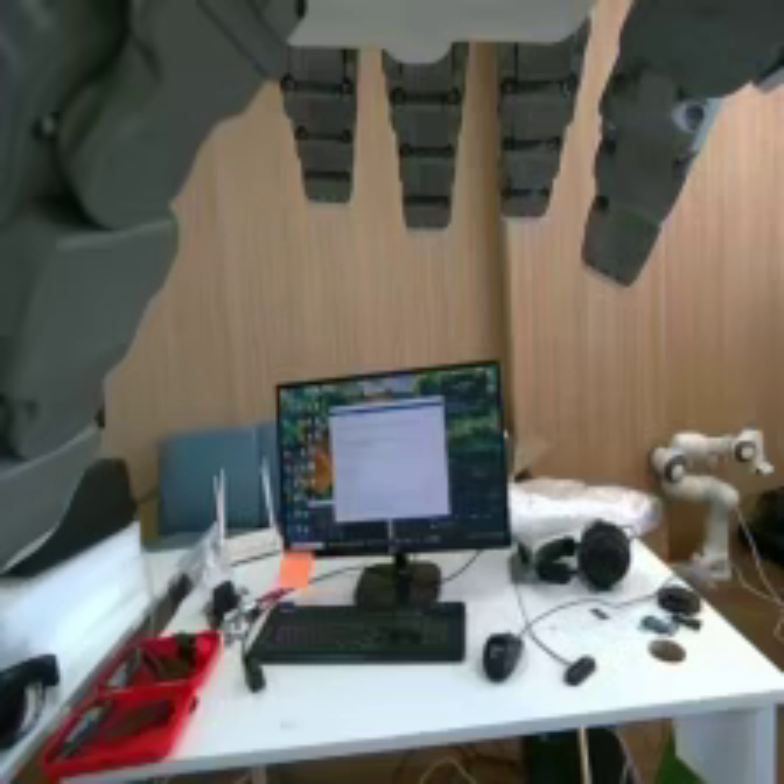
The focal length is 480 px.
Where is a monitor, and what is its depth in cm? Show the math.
Location: (397, 463)
Endpoints: (282, 486), (506, 471)
Apparent span = √((506 − 282)² + (486 − 471)²) = 225 px
Physical span ≈ 53.6 cm
Depth = focal length × physical span ÷ apparent span = 480 × 53.6 ÷ 225 = 114.3 cm
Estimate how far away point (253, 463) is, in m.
2.576
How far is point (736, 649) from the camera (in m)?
0.854
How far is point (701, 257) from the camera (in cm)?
271.6
